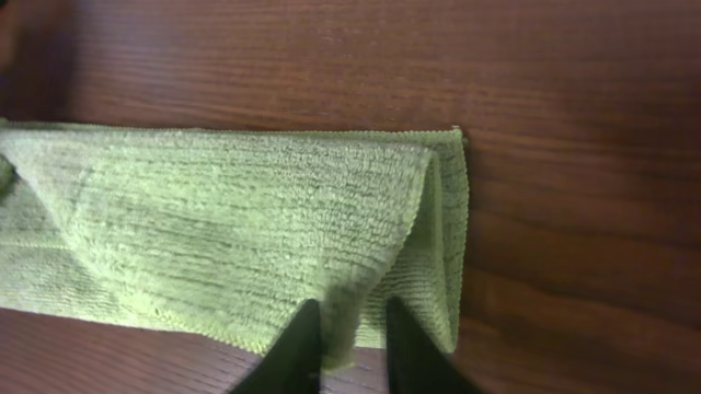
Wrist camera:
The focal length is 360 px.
### Estimate how far from the lens the cloth located at <252, 229> is. Tell me briefly.
About 6.2 inches.

### please estimate depth for the surface at <477, 174>
Tell me briefly.
Roughly 6.2 inches.

### Report the depth value at the surface at <255, 301>. Tell me briefly.
Maybe 5.9 inches.

### How much distance separates the camera from the surface at <99, 34>? Tell me briefly.
10.2 inches from the camera.

### In terms of distance from the camera, by what margin does the surface at <559, 53> exceed the surface at <587, 228>? Tell me briefly.
The surface at <559, 53> is farther by 1.0 inches.

### depth from camera for the surface at <519, 24>
Tell me briefly.
Roughly 6.9 inches.

### How far from the cloth located at <252, 229> is the surface at <99, 34>? Tell me briefly.
About 8.6 inches, straight-line.

### Depth to the surface at <142, 208>, please. Tell me briefly.
About 6.9 inches.

